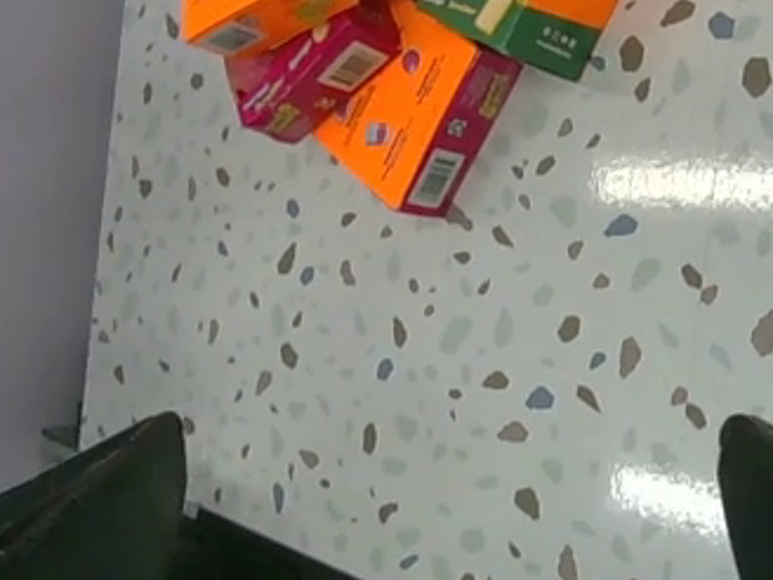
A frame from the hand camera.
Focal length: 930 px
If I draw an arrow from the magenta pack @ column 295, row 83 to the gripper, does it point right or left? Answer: right
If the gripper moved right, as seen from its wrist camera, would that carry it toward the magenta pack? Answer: no
